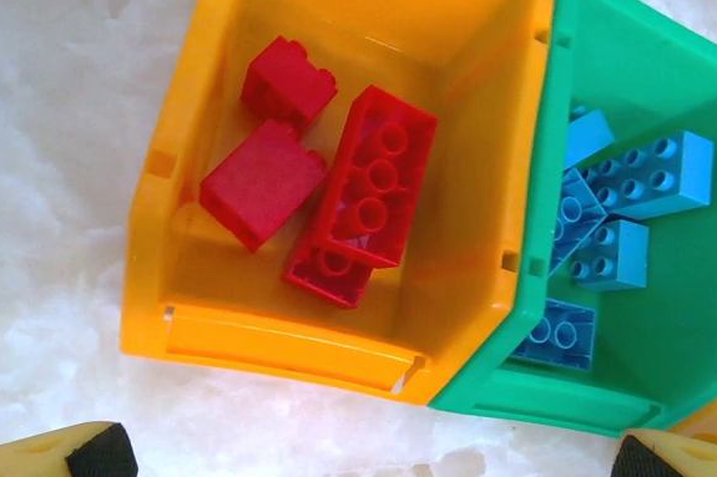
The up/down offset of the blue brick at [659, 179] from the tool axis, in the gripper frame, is 11 mm up.
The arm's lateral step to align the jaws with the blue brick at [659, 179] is 135 mm to the right.
